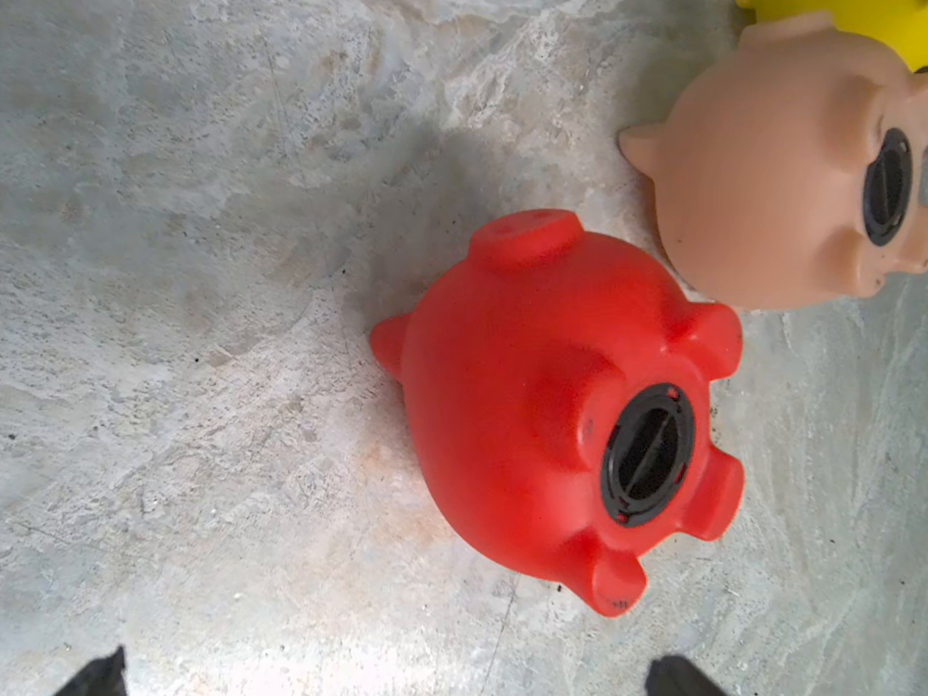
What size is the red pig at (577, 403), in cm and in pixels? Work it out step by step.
Actual size ≈ 12.0 cm
Edge pixels: (450, 270), (708, 540)
Size in pixels = √((708 - 450)² + (540 - 270)²) = 373 px
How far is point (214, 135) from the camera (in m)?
0.22
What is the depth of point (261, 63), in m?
0.22
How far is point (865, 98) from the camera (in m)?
0.21
